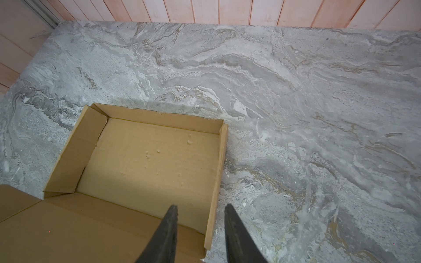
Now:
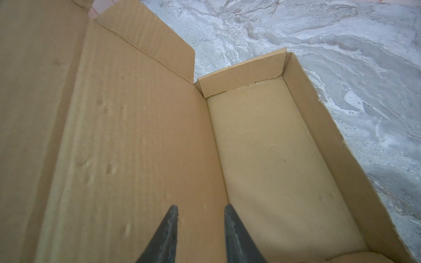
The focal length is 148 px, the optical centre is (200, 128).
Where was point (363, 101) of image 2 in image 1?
[246, 107]
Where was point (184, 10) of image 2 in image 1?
[96, 44]
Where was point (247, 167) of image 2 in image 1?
[167, 190]
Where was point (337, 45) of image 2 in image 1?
[224, 63]
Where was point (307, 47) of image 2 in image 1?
[204, 67]
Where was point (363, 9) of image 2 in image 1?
[239, 31]
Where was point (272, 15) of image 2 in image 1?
[174, 42]
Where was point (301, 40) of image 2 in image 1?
[199, 62]
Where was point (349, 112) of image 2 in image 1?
[238, 118]
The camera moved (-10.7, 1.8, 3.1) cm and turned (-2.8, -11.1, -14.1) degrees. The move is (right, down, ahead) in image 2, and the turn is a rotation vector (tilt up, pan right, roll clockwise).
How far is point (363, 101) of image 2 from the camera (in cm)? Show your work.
In image 1: (246, 107)
Lens distortion: small
With the camera's turn undone = (246, 107) rotated by (2.8, 11.1, 14.1) degrees = (285, 114)
Shift in x = 285 − 363 = -78 px
Pixels from centre = 285 − 200 = 85 px
Depth = (focal length × move right − pixels from centre × move ahead) ÷ shift = (148 × (-10.7) − 85 × 3.1) ÷ (-78) = (-1583.6 − 263.5) ÷ (-78) = -1847.1 ÷ (-78) = 23.7 cm
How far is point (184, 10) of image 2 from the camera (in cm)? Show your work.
In image 1: (96, 44)
Lens distortion: small, but non-square pixels can throw off triangulation
Estimated depth ≈ 45.1 cm
